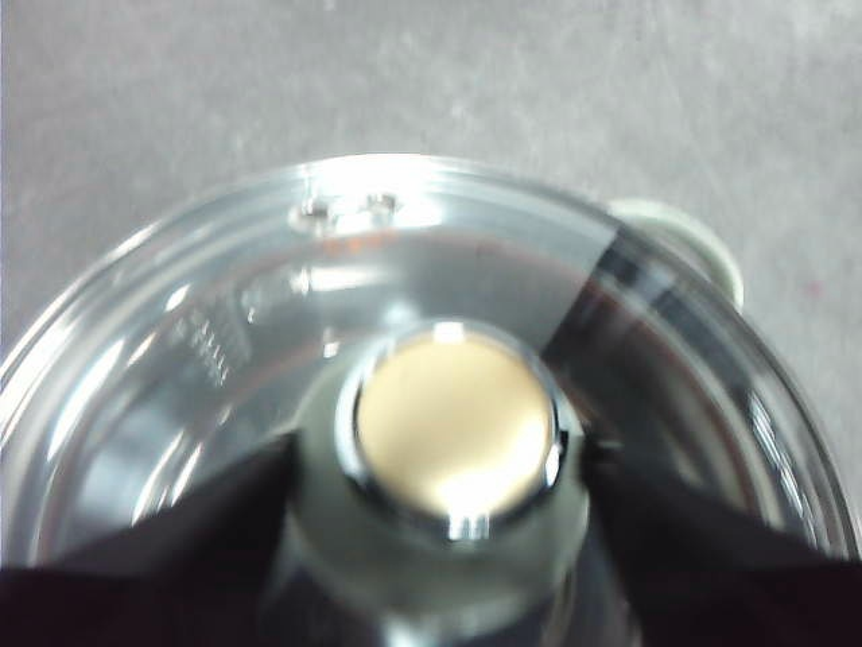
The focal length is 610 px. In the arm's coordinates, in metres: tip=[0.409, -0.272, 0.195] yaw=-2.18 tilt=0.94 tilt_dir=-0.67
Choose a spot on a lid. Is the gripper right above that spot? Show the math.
Lid: at (288, 299)
Going straight down, the gripper lands at: (440, 447)
Offset right in the picture ≈ -0.051 m
Offset up in the picture ≈ 0.080 m
Picture right, in the arm's axes = (cos(yaw), sin(yaw)) = (cos(-2.18), sin(-2.18)) = (-0.572, -0.820)
Picture up, in the arm's axes = (-sin(yaw), cos(yaw)) = (0.820, -0.572)
Move = offset right × picture right + offset up × picture up = -0.051 × (-0.572, -0.820) + 0.080 × (0.820, -0.572) = (0.095, -0.004) m
Goal = tip + move = (0.409, -0.272) + (0.095, -0.004) = (0.504, -0.276) m
Distance to move = √(0.095² + (-0.004)²) = 0.095 m
Lined up (within 0.02 m)? 0.095 ≥ 0.02, so no
